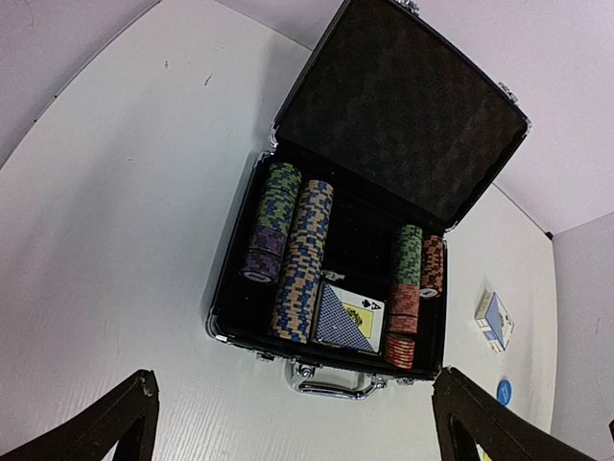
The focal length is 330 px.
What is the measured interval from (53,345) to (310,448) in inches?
11.12

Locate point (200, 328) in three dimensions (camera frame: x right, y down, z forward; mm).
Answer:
(-94, 101, 299)

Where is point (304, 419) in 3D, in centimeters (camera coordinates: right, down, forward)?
(0.8, 20.9, 31.0)

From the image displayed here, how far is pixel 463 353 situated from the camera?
0.45 m

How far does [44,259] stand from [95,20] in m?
0.29

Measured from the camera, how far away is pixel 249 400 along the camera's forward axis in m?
0.29

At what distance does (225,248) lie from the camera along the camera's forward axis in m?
0.34

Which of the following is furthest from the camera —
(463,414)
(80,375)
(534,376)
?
(534,376)

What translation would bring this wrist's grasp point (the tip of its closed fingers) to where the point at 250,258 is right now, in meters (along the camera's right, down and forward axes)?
(-0.043, -0.021, 0.211)

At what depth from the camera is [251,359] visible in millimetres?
311

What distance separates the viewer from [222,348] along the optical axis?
0.991 feet

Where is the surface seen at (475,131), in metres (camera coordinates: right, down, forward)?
(0.229, -0.121, 0.366)

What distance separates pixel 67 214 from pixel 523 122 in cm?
55.2

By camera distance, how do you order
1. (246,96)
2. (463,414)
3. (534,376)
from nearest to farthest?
(463,414) → (246,96) → (534,376)

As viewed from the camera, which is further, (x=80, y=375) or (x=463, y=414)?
(x=80, y=375)

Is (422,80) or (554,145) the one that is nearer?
(422,80)

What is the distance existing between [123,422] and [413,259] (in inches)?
14.79

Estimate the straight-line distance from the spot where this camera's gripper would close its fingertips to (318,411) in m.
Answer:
0.27

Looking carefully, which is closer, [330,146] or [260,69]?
[330,146]

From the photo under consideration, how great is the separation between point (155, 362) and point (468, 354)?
0.46 m

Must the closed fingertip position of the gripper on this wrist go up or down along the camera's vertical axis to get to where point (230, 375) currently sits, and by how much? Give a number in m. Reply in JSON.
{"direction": "down", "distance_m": 0.095}

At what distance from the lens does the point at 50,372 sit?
21.8 cm

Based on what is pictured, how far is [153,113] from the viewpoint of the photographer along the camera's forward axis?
1.147 ft

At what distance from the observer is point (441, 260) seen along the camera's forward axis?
0.42 metres

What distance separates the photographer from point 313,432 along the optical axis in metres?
0.31

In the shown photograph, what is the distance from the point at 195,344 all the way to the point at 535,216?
35.43 inches

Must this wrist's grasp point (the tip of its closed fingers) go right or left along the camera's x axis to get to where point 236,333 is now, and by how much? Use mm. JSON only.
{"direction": "left", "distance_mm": 54}
